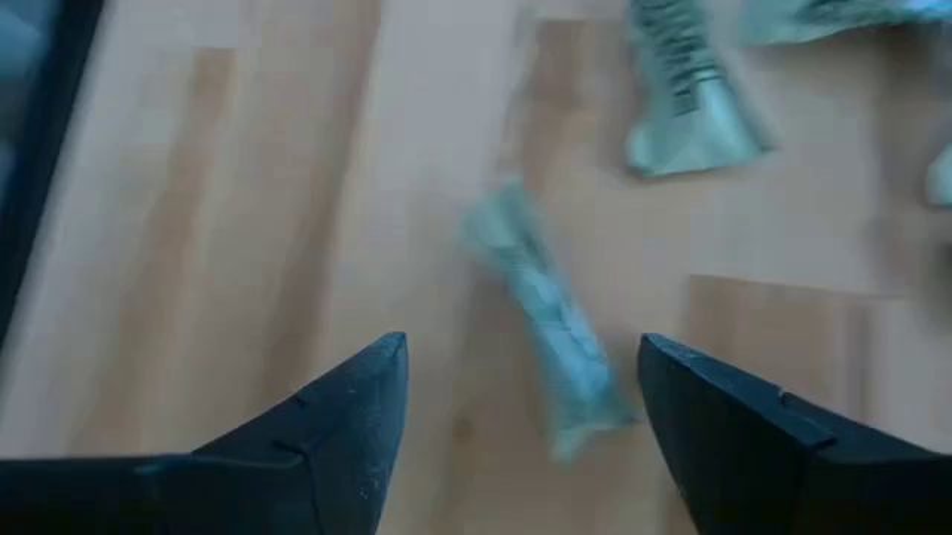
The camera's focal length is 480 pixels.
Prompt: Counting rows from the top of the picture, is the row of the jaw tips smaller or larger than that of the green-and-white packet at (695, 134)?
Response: larger

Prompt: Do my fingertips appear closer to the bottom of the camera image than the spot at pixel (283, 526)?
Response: no

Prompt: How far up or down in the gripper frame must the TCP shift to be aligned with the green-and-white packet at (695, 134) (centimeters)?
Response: 4.6 up

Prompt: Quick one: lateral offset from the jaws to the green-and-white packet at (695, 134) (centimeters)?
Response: 3.9 right

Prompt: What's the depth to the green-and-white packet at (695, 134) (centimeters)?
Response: 11.5

